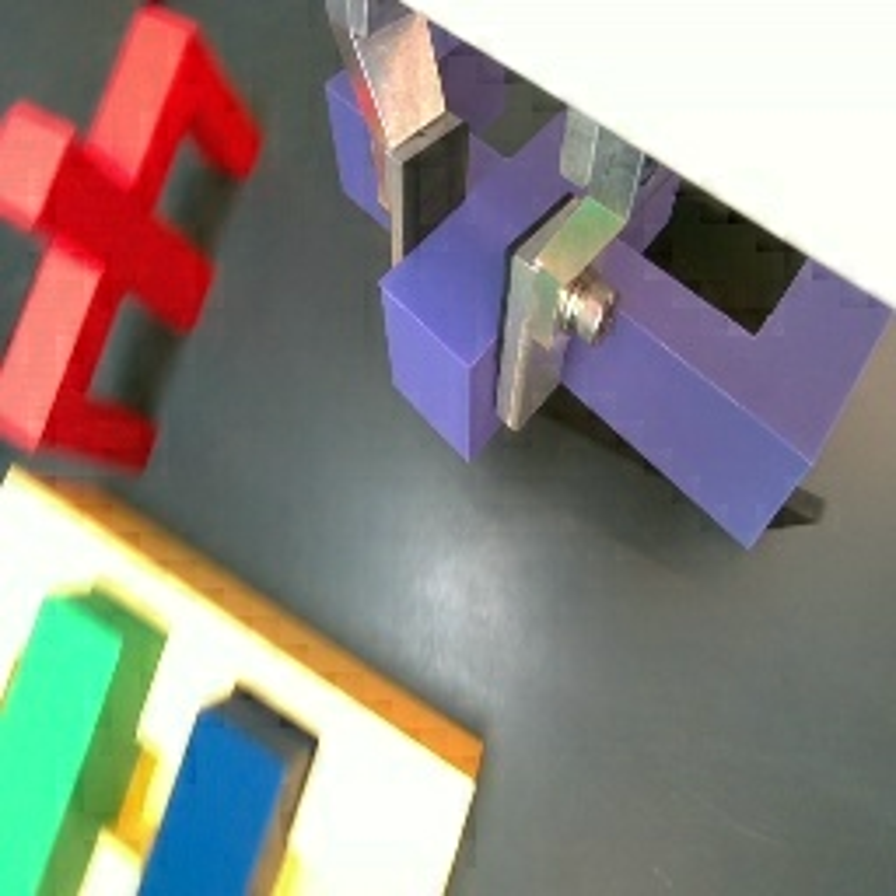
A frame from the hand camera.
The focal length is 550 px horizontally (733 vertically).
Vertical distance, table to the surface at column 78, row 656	8.1 cm.
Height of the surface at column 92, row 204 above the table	8.1 cm.
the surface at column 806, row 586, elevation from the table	0.0 cm.
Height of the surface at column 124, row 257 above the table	5.8 cm.
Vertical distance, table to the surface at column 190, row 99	5.4 cm.
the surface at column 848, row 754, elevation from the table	0.0 cm.
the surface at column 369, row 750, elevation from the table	5.3 cm.
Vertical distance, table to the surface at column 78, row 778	7.9 cm.
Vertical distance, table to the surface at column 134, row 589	5.4 cm.
